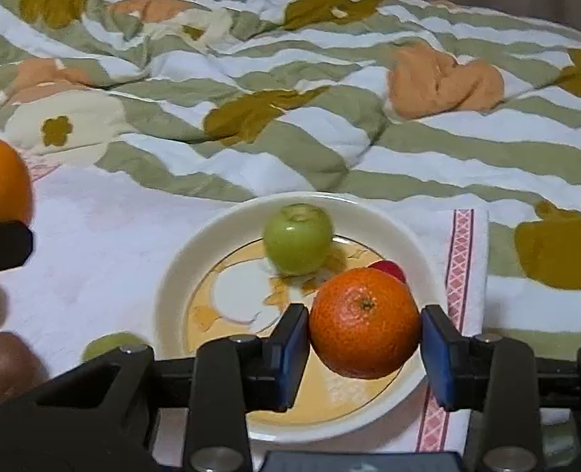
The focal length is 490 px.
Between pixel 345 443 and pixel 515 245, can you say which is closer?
pixel 345 443

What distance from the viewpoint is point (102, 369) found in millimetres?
90

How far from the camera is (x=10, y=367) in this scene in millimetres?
306

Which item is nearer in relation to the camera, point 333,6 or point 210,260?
point 210,260

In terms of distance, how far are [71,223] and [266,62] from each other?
642mm

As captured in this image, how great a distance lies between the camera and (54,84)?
97.5 centimetres

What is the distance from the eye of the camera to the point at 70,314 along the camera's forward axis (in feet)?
1.24

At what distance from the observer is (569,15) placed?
1155mm

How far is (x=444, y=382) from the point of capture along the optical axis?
0.10 m

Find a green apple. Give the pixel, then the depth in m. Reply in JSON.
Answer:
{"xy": [298, 238], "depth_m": 0.347}

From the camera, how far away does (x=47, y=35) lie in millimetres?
1075

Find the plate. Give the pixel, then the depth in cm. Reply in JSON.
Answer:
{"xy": [194, 268], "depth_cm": 37.7}

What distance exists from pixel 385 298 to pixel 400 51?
2.769 ft

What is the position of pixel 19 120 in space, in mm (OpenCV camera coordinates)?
(-553, -216, 883)

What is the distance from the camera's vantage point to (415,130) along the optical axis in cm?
80.3

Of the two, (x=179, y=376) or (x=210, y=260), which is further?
(x=210, y=260)

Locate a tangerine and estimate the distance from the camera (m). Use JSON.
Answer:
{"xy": [365, 323], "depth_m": 0.130}

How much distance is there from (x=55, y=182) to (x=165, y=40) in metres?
0.60

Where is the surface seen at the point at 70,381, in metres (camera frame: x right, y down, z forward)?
(-0.041, 0.027, 0.083)

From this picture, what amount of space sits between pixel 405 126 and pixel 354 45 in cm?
28.2
